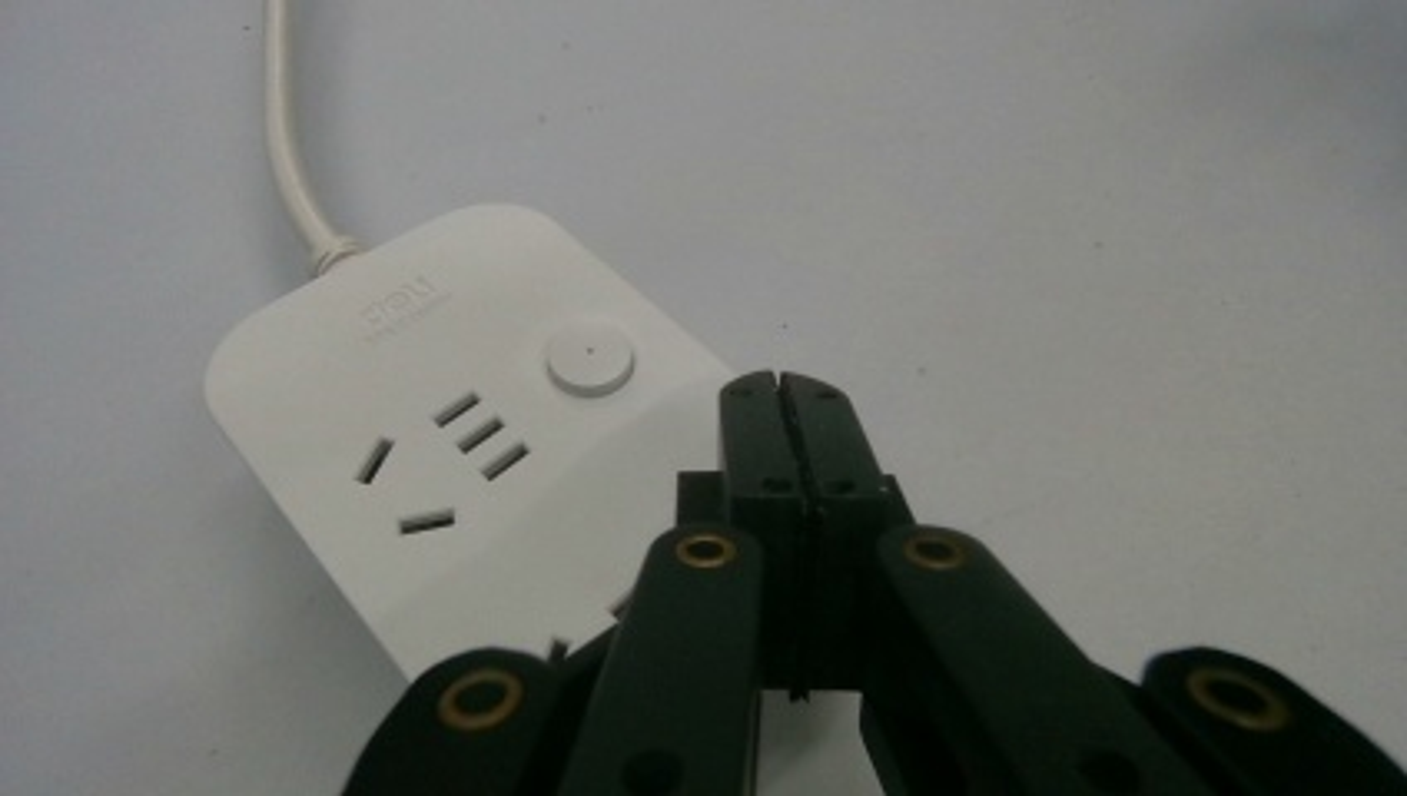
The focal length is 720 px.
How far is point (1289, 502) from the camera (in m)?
0.15
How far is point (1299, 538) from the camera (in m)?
0.15
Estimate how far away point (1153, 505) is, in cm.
15.1
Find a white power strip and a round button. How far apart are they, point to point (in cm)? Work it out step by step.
White power strip: pixel (462, 396), depth ≈ 11.5 cm
Round button: pixel (589, 346), depth ≈ 12.1 cm
Offset across the image ≈ 2.1 cm
Depth offset = 12.1 - 11.5 = 0.6 cm
Straight-line distance = √(offset across the image² + depth offset²) = √(2.1² + 0.6²) = 2.2 cm
